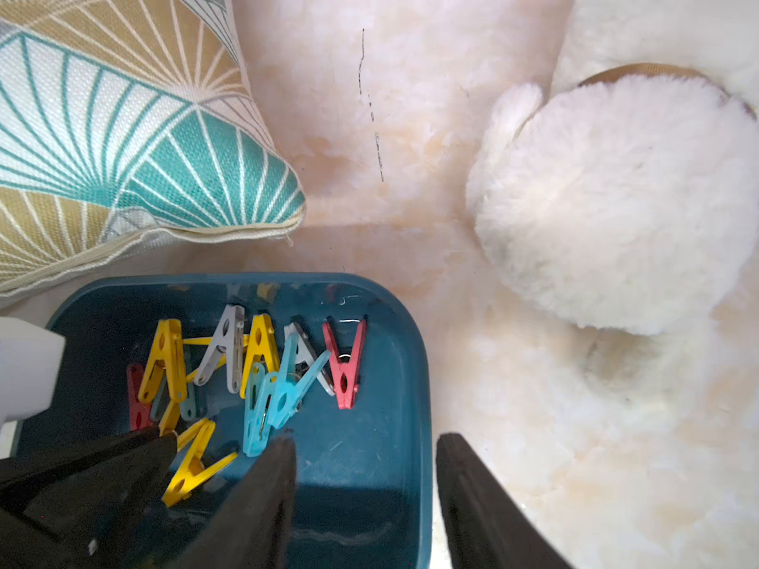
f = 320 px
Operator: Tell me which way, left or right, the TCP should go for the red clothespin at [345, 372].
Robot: left
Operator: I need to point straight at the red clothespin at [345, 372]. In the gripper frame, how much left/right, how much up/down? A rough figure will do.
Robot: The gripper should go 1 centimeter left and 6 centimeters down.
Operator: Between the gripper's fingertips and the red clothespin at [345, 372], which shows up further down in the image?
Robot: The gripper's fingertips are further down in the image.
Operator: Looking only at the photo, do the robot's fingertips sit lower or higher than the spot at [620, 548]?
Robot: The robot's fingertips are higher in the photo.
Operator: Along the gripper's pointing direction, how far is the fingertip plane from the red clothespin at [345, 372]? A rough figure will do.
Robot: About 11 centimeters along the axis.
